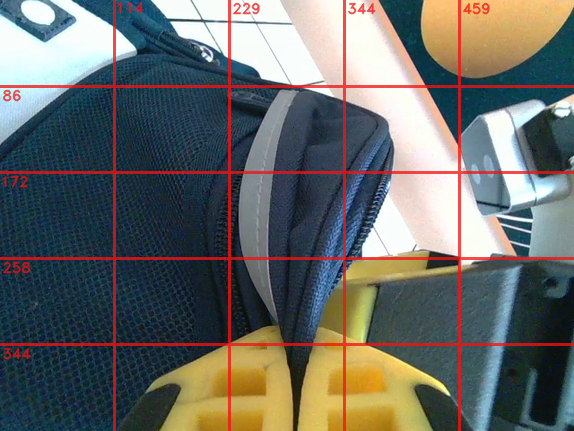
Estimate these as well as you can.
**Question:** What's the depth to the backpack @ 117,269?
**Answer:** 13.2 centimetres

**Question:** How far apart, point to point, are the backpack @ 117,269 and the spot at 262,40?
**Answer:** 42.4 centimetres

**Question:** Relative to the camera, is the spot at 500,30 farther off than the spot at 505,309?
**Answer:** Yes

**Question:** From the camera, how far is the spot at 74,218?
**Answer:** 14.2 centimetres

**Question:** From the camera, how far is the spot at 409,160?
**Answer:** 59.3 centimetres

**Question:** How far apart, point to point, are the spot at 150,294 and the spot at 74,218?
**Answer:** 4.8 centimetres

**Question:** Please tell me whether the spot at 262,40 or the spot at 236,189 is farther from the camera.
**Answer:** The spot at 262,40

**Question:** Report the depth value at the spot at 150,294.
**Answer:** 12.5 centimetres

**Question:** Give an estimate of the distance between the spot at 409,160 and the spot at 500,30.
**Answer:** 21.4 centimetres

